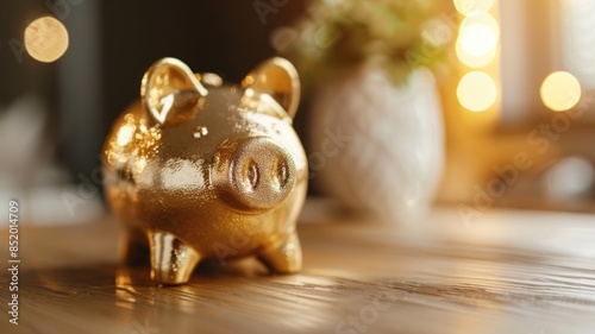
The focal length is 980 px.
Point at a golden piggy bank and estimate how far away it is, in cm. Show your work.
Pixel: (208, 170)
Opposite edges: (166, 282), (273, 58)
Size in pixels = √((273 − 166)² + (282 − 58)²) = 248 px
Physical size ≈ 12.4 cm
Distance from the camera = focal length × physical size / size in pixels = 980 × 12.4 / 248 = 49.0 cm
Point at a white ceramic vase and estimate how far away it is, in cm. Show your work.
Pixel: (377, 142)
Opposite edges: (350, 69), (409, 221)
Size in pixels = √((409 − 350)² + (221 − 69)²) = 163 px
Physical size ≈ 13.4 cm
Distance from the camera = focal length × physical size / size in pixels = 980 × 13.4 / 163 = 80.6 cm
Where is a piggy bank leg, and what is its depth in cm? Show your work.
Pixel: (171, 258)
Opposite edges: (156, 232), (185, 282)
Size in pixels = √((185 − 156)² + (282 − 232)²) = 58 px
Physical size ≈ 2.9 cm
Distance from the camera = focal length × physical size / size in pixels = 980 × 2.9 / 58 = 49.0 cm
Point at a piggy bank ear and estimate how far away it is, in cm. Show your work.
Pixel: (170, 92)
Opposite edges: (164, 58), (176, 123)
Size in pixels = √((176 − 164)² + (123 − 58)²) = 66 px
Physical size ≈ 3.3 cm
Distance from the camera = focal length × physical size / size in pixels = 980 × 3.3 / 66 = 49.0 cm
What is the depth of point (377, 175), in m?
0.791
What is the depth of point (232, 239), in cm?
48.7
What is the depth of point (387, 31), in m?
0.777
